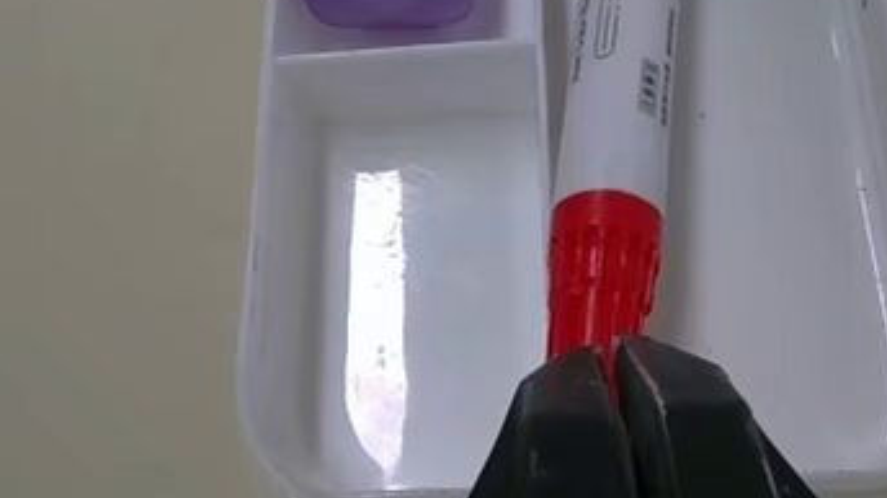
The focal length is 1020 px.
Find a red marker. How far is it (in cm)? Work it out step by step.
Position in the image: (614, 135)
Edge pixels: (577, 29), (678, 37)
Span in pixels = √((678 − 577)² + (37 − 29)²) = 101 px
True span ≈ 1.3 cm
Depth = focal length × true span / span in pixels = 1020 × 1.3 / 101 = 13.1 cm
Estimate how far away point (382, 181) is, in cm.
14.6
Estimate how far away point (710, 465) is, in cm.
7.2
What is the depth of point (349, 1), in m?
0.14
